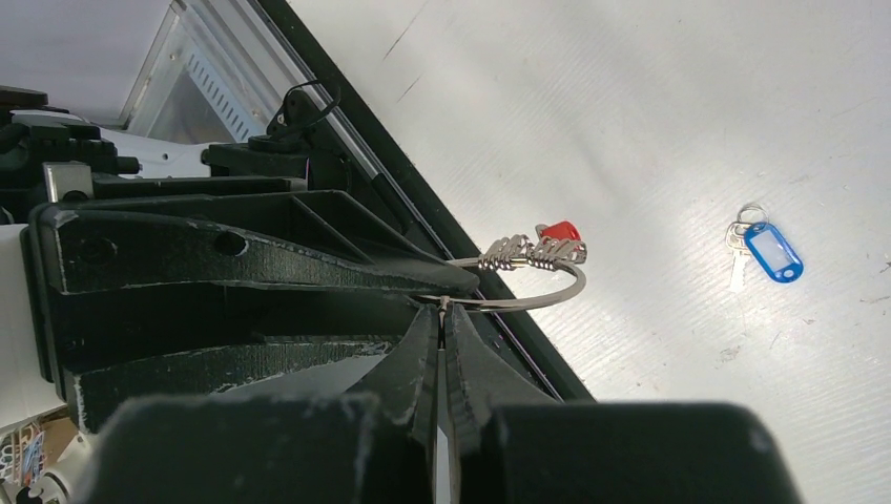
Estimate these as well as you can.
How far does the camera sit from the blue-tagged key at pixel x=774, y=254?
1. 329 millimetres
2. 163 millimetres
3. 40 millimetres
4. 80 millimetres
1.
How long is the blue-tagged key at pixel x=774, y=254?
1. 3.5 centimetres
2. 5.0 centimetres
2.
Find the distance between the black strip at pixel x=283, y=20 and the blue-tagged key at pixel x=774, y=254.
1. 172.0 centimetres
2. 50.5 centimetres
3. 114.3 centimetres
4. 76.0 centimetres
2.
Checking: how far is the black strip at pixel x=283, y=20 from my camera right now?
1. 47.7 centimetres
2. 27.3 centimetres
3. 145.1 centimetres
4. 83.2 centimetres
1.
